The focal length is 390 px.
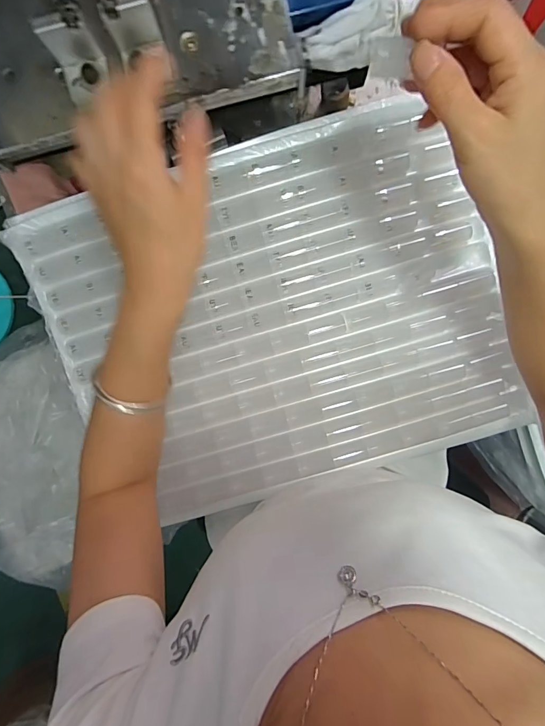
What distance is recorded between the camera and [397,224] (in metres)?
0.39

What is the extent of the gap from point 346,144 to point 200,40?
5.78 inches

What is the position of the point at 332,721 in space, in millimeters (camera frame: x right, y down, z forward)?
(25, 148, 151)

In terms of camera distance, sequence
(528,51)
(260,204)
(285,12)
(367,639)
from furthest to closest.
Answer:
(260,204) > (285,12) > (528,51) > (367,639)

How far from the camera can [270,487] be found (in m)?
0.41

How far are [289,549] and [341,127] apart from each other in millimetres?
367

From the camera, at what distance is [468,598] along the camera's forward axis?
0.18 metres

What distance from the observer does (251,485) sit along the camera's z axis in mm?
409

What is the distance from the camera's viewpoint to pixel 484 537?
20.9 centimetres

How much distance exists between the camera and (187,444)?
1.308 feet

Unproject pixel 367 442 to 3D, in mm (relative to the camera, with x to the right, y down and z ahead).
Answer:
(100, 84, 401)

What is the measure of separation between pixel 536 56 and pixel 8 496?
3.111 feet

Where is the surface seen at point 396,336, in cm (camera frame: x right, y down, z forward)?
(12.7, -2.6, 39.4)

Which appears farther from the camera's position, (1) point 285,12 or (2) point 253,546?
(1) point 285,12

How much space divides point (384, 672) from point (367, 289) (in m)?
0.31

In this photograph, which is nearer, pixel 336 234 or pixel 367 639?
pixel 367 639

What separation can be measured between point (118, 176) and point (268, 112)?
25.1 cm

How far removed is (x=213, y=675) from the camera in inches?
7.10

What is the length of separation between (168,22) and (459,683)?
437 millimetres

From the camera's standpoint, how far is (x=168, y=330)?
0.28m

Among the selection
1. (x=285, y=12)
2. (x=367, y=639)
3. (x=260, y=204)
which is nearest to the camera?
(x=367, y=639)

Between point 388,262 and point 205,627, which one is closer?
point 205,627

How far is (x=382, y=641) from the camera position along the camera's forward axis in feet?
0.56
